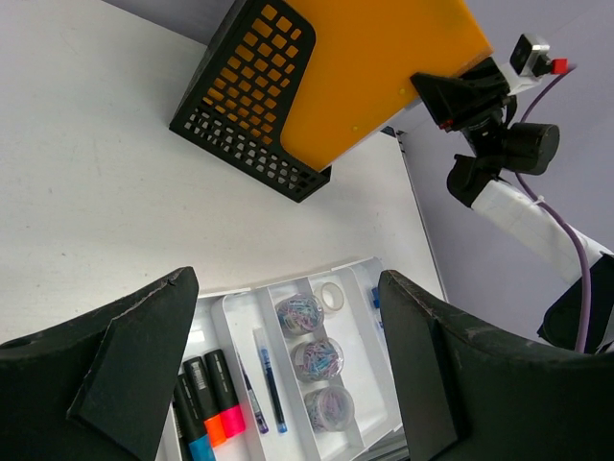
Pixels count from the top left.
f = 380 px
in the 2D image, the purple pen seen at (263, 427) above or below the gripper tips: below
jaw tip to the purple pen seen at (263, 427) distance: 0.413 m
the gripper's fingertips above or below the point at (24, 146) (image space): below
